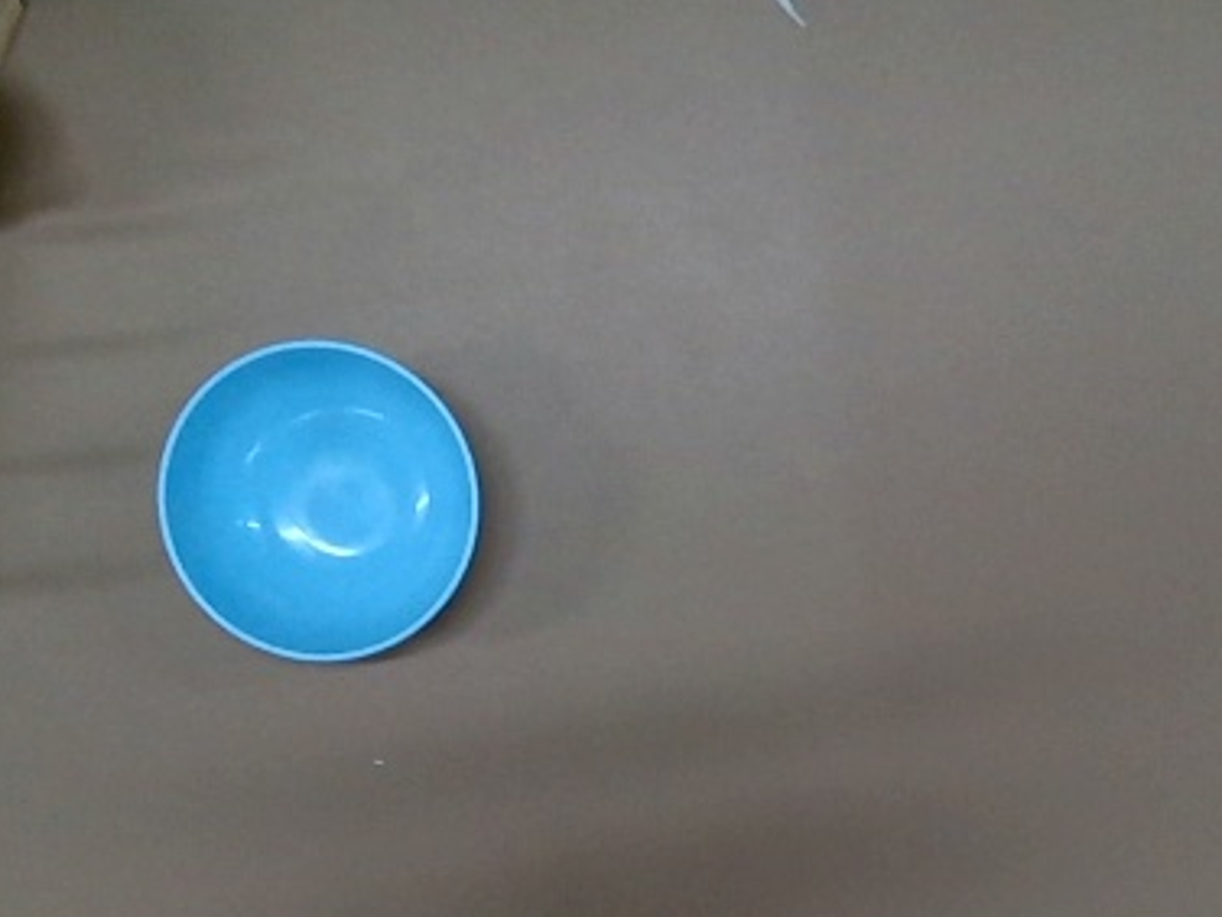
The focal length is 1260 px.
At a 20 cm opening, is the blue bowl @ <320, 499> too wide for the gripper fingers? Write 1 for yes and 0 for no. 0
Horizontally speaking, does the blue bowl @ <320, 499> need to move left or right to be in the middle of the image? Right.
